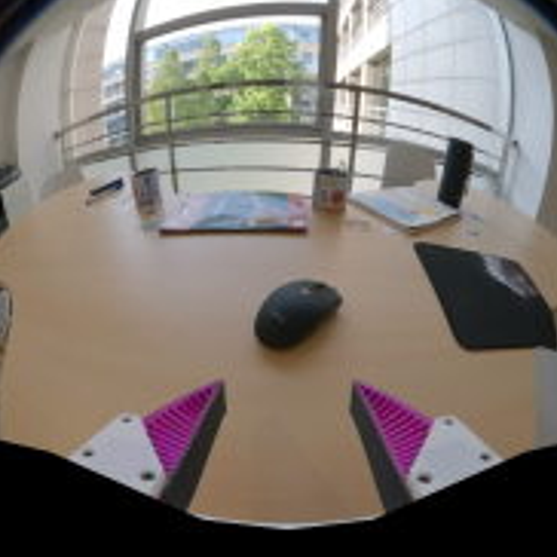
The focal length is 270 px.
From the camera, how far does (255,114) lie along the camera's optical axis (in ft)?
5.249

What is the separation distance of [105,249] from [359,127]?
5.658 feet

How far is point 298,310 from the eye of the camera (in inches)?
10.59

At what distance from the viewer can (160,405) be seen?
209 millimetres

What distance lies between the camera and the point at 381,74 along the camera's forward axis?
1.490 m

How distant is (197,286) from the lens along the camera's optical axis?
34.6 centimetres

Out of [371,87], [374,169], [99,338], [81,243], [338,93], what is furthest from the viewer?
[374,169]

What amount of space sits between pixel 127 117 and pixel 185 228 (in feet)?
6.419

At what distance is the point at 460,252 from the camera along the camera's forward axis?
426 mm

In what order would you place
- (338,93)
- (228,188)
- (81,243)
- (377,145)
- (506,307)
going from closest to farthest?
(506,307) < (81,243) < (338,93) < (377,145) < (228,188)

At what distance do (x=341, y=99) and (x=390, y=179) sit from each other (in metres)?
0.711

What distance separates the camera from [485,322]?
280 millimetres

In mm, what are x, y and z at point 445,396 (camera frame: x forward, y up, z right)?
(209, -116, 165)

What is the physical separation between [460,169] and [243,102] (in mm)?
1512

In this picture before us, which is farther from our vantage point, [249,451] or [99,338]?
[99,338]

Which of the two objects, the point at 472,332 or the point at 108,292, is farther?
the point at 108,292

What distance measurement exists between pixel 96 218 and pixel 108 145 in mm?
1901

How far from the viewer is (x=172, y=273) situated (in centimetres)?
36.9

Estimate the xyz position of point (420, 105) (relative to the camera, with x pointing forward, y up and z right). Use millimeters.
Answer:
(1315, 1175, 937)

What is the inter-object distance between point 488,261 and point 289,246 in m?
0.395

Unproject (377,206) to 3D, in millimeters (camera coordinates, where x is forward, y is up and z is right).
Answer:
(551, 161, 219)

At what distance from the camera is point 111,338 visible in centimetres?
26.8

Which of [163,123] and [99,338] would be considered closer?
[99,338]
